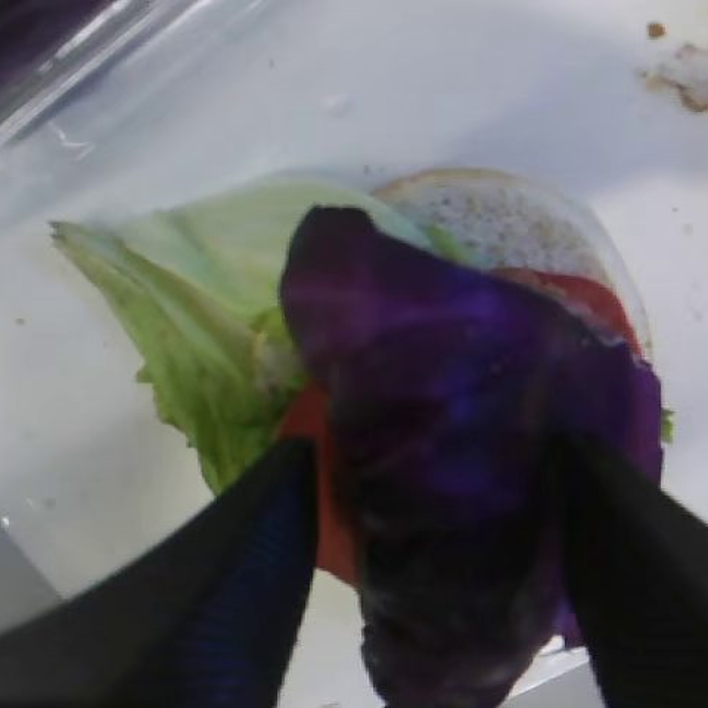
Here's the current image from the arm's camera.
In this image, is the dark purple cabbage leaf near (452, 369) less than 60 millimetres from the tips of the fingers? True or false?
true

